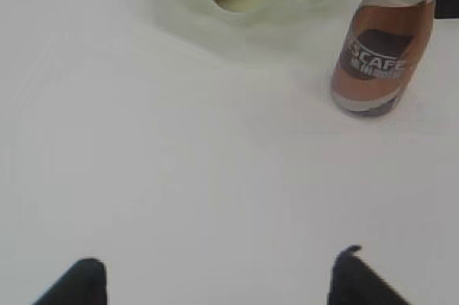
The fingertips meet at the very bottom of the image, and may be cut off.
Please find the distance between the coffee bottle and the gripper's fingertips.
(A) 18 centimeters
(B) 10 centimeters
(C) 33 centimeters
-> (C)
